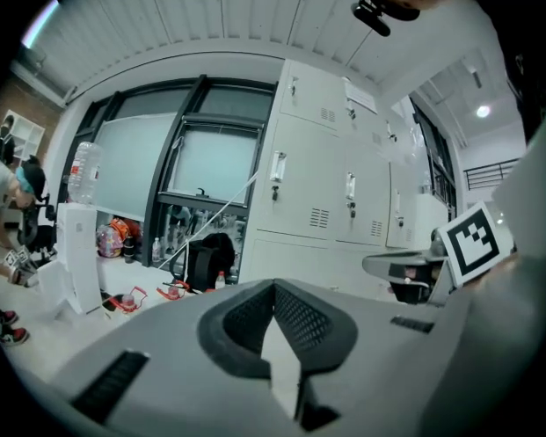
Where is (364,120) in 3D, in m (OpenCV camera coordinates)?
(0.463, -0.486, 0.491)

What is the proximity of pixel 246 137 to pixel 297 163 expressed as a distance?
100.3cm

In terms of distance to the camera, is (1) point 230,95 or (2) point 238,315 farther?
(1) point 230,95

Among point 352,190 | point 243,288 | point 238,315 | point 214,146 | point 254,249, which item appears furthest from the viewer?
point 214,146

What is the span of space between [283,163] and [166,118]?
1.678 metres

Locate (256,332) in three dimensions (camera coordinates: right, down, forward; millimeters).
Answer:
(-12, 87, 82)

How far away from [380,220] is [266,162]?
0.538 metres

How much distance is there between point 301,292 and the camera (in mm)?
87

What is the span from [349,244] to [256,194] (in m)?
0.394

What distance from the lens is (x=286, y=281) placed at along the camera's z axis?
104mm

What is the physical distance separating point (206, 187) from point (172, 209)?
16.90 inches

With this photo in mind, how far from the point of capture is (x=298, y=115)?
437 mm

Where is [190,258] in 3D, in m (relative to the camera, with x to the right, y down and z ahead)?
(-0.521, 0.260, 0.739)

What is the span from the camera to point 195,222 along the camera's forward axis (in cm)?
114.4

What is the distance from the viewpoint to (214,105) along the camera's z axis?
1173 millimetres

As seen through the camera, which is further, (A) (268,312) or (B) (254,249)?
(B) (254,249)

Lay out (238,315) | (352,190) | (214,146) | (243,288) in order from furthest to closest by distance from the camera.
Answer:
(214,146), (352,190), (243,288), (238,315)

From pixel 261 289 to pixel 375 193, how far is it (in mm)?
629

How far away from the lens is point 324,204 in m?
0.450

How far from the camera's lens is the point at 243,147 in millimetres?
1154

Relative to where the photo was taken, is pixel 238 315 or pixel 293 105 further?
pixel 293 105

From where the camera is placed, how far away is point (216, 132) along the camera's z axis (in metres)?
1.116

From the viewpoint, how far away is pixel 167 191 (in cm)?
103.7
